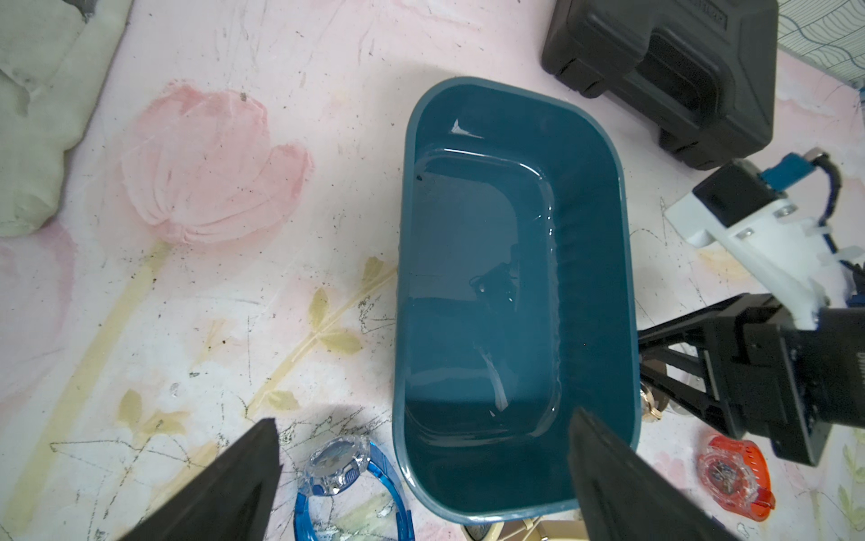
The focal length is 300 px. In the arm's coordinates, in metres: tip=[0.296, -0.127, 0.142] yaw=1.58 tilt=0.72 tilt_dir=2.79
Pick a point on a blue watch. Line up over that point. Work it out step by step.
Blue watch: at (349, 455)
Where the gripper would land: (372, 376)
Offset right in the picture ≈ -0.015 m
Offset up in the picture ≈ -0.038 m
Picture right, in the arm's axes = (cos(yaw), sin(yaw)) = (cos(1.58), sin(1.58)) = (-0.009, 1.000)
Picture up, in the arm's axes = (-sin(yaw), cos(yaw)) = (-1.000, -0.009)
Move = offset right * picture right + offset up * picture up = -0.015 * (-0.009, 1.000) + (-0.038) * (-1.000, -0.009) = (0.038, -0.015) m
Goal = tip + move = (0.296, -0.127) + (0.038, -0.015) = (0.334, -0.142) m
Length of the move = sqrt(0.038^2 + (-0.015)^2) = 0.041 m
Lined up before the move (within 0.02 m)? 0.041 >= 0.02, so no
